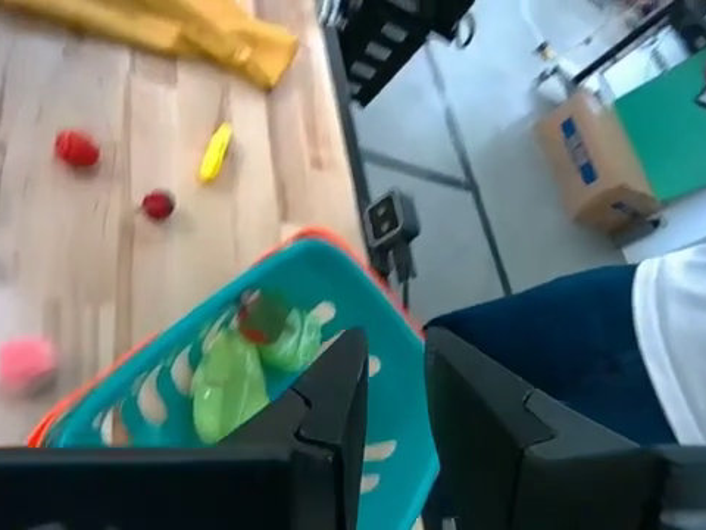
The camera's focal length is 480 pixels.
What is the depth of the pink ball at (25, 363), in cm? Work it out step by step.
Actual span ≈ 3.2 cm
Opposite edges: (25, 337), (25, 395)
Span in pixels = 395 - 337 = 58 px
Distance = focal length * actual span / span in pixels = 480 * 3.2 / 58 = 26.5 cm
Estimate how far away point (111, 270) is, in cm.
32.4
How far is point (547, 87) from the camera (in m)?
3.824
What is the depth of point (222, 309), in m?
0.260
